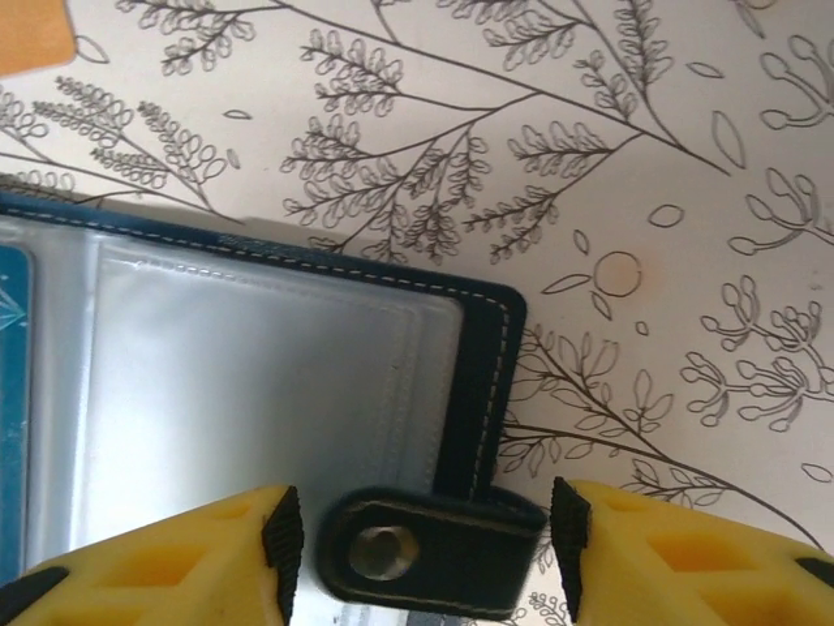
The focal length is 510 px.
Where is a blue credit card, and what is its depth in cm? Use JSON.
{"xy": [16, 264], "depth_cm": 9.1}
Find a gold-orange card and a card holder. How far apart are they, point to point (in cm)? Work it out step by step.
Gold-orange card: at (35, 31), depth ≈ 9.3 cm
Card holder: at (210, 365), depth ≈ 9.7 cm
Offset across the image ≈ 6.9 cm
Depth offset = 9.7 − 9.3 = 0.4 cm
Distance = √(offset across the image² + depth offset²) = √(6.9² + 0.4²) = 6.9 cm
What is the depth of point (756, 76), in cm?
9.1
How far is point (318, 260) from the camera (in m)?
0.096
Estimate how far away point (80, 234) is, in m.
0.093
